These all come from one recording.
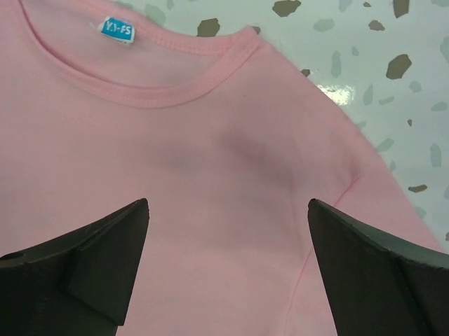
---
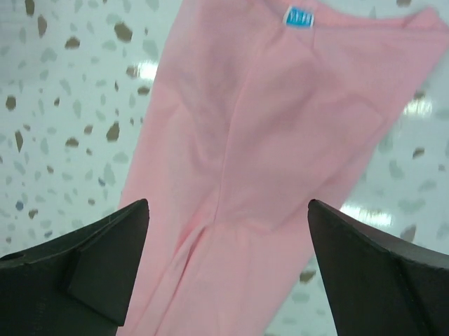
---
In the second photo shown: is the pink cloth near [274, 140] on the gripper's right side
yes
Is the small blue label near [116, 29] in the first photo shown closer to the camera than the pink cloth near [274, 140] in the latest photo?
yes
